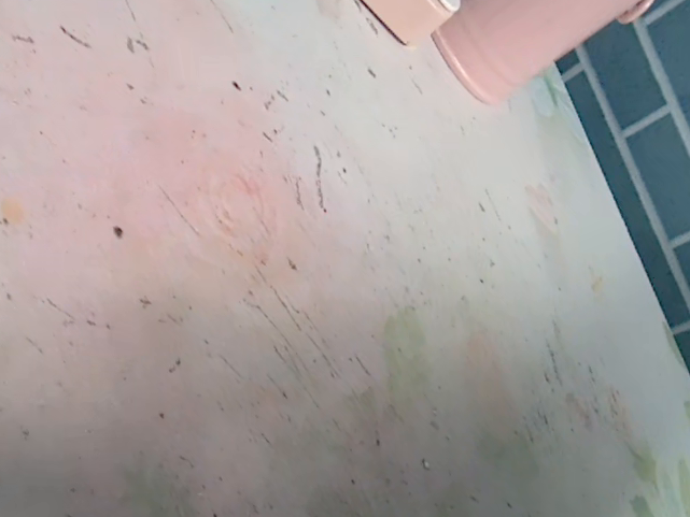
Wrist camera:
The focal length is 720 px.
[INFO] point column 280, row 459 depth from viewpoint (centimetres): 22.1
[INFO] farther from lens, point column 464, row 303 or point column 426, row 370: point column 464, row 303
[INFO] nearer item, point column 207, row 355 vs point column 534, row 469: point column 207, row 355
[INFO] point column 286, row 448 range from camera (centimetres): 22.5
[INFO] point column 534, row 469 to point column 280, row 459 straight line (centimetres): 17.3
[INFO] estimated depth of point column 683, row 186 (centimetres): 67.6
